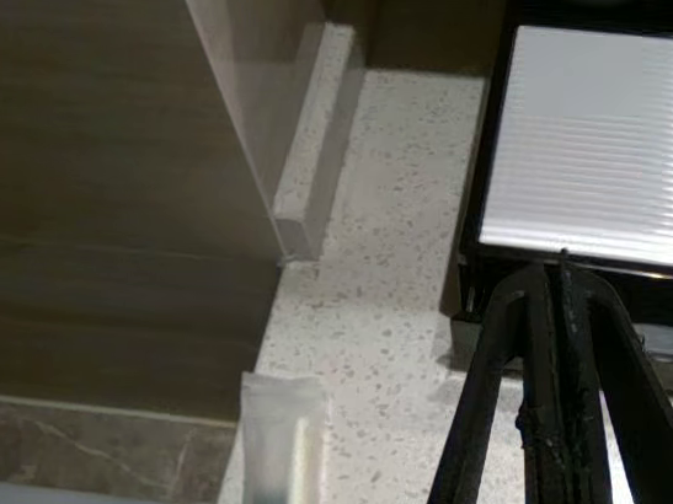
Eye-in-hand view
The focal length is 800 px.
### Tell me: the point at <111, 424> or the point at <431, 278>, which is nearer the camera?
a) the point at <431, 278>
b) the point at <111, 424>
a) the point at <431, 278>

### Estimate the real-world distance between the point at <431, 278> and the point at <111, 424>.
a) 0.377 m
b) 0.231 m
a) 0.377 m

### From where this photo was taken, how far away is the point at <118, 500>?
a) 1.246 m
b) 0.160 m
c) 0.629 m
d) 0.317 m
c) 0.629 m

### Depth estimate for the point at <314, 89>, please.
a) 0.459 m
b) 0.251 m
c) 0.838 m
a) 0.459 m

